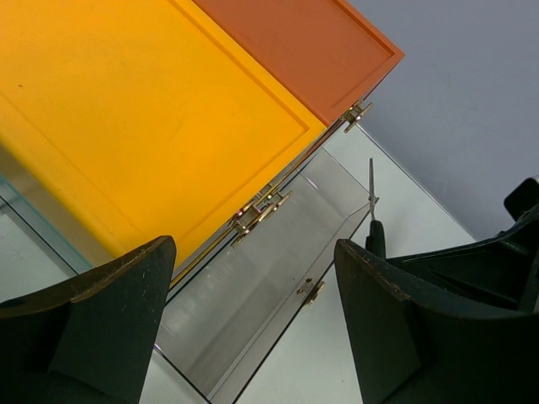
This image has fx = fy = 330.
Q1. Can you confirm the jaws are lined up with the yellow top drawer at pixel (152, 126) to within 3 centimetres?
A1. No

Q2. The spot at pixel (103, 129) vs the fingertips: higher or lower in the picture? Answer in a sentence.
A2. In the picture, the spot at pixel (103, 129) appears higher than the fingertips.

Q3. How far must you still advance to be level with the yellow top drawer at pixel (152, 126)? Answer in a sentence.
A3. The forward offset of the yellow top drawer at pixel (152, 126) from the gripper's fingertips along the gripper's axis is 0.073 metres.

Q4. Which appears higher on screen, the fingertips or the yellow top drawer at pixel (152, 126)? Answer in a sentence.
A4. In the picture, the yellow top drawer at pixel (152, 126) appears higher than the fingertips.

